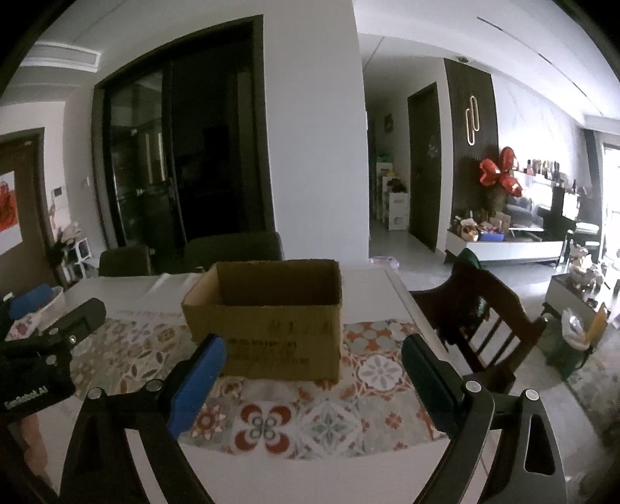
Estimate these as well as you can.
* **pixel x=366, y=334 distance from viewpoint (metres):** 0.448
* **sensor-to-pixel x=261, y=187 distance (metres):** 1.396
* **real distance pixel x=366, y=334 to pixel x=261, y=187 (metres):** 1.212
